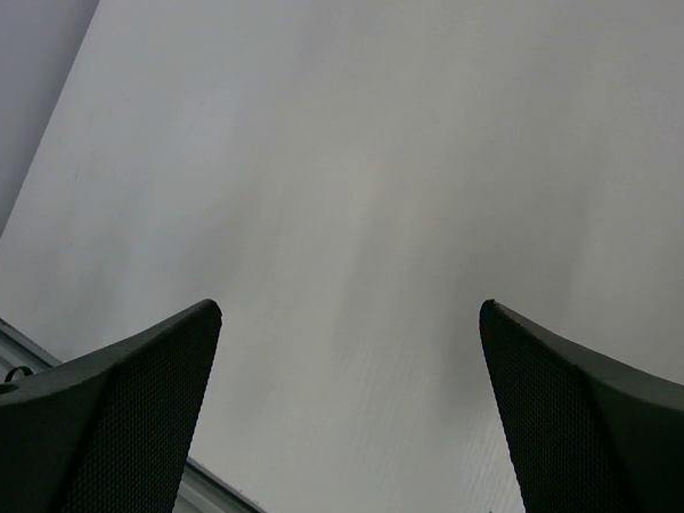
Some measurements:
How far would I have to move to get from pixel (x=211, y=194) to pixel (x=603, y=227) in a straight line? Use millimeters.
Straight line: 344 millimeters.
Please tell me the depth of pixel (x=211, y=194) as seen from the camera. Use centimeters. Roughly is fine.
Close to 45 centimeters.
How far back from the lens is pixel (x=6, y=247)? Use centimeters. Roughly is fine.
The camera is 62 centimeters from pixel (x=6, y=247).
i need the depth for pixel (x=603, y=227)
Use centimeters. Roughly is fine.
Somewhere near 27 centimeters.
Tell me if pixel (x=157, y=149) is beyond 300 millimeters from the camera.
yes
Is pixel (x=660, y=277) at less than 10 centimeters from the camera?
no
